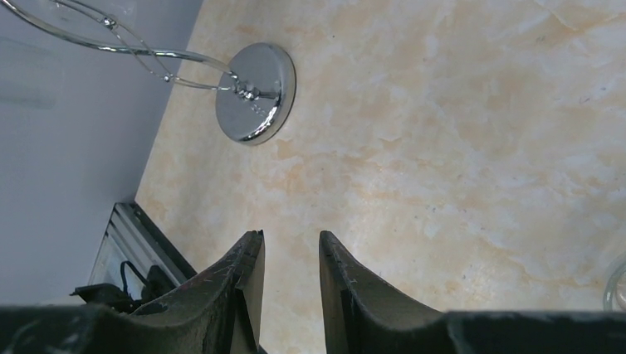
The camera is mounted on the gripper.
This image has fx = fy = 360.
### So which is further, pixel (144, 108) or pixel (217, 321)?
It would be pixel (144, 108).

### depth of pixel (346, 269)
Estimated at 9.9 centimeters.

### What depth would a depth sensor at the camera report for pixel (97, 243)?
The camera is 75.7 centimeters from pixel (97, 243).

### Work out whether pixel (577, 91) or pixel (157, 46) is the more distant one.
That would be pixel (157, 46).

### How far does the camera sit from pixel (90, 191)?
That's 70.3 centimeters.

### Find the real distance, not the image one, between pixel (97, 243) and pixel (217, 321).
Straight line: 83.4 centimeters.

